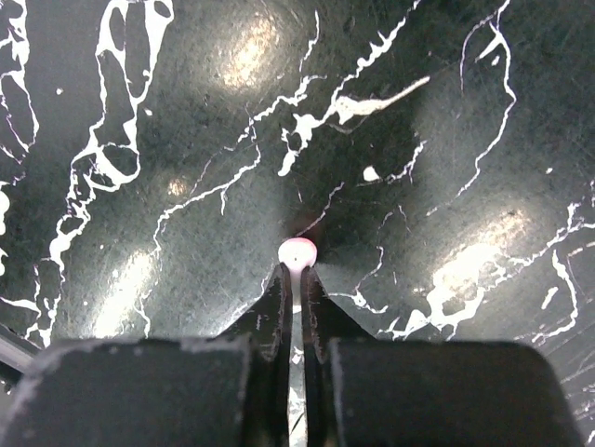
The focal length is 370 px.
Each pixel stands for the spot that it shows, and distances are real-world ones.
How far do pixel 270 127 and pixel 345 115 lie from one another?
0.029m

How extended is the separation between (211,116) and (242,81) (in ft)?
0.061

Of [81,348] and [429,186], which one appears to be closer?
[81,348]

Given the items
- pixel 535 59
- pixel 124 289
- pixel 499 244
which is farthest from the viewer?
pixel 124 289

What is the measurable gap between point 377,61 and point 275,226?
7.5 cm

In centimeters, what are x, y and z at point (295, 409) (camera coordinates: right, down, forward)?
(-0.2, 4.8, 9.6)

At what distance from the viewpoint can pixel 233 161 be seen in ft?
0.488

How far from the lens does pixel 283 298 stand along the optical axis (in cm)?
10.6

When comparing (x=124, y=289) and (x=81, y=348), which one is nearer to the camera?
(x=81, y=348)

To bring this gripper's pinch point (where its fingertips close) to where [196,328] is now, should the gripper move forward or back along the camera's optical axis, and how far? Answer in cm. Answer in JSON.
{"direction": "forward", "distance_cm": 3.7}

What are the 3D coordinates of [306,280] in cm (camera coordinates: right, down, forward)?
(0.2, 1.8, 12.4)

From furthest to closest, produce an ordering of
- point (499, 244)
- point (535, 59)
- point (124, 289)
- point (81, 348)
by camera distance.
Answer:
point (124, 289) → point (499, 244) → point (535, 59) → point (81, 348)

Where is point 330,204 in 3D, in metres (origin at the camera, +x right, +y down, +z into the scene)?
(0.012, -0.009, 0.149)

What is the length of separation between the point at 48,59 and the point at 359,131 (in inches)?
5.00

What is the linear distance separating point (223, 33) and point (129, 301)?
0.136 metres

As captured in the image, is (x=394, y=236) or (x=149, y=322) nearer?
(x=394, y=236)

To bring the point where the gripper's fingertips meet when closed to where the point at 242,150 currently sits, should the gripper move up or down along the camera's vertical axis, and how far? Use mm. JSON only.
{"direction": "up", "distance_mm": 50}

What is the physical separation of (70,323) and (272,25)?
0.186 metres

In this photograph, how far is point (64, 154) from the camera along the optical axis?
16.0cm

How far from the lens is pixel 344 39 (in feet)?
0.411

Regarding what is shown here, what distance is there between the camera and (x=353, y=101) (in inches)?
5.22

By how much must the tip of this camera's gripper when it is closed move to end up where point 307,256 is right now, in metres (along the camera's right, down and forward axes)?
(0.004, -0.007, 0.002)

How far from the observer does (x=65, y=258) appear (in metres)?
0.182

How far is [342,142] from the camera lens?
0.455 feet

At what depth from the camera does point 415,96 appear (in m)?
0.129

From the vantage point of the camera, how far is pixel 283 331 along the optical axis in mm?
85

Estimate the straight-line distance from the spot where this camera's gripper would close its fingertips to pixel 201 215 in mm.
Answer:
50
